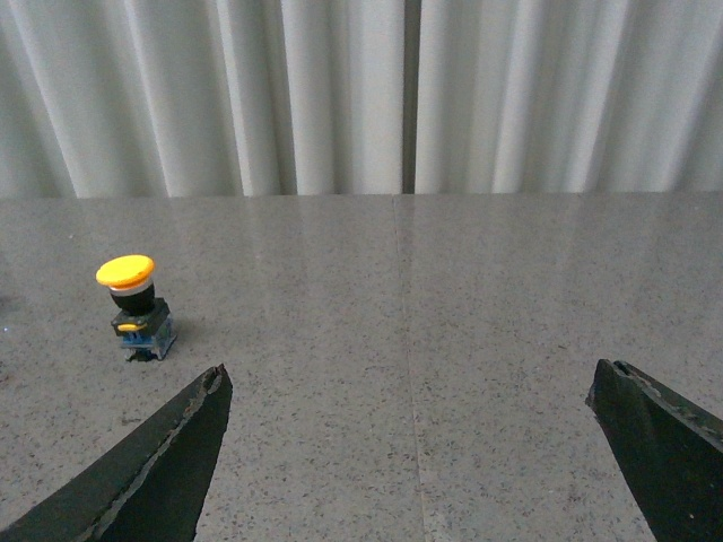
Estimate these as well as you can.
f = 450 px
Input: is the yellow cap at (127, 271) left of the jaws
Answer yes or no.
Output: yes
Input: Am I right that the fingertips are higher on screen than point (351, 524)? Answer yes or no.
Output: yes
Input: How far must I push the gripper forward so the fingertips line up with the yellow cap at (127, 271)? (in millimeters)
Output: ~198 millimeters
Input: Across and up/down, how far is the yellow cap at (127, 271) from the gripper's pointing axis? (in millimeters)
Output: 174 millimeters left, 85 millimeters down
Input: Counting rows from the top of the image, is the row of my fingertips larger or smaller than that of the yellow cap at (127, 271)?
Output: larger
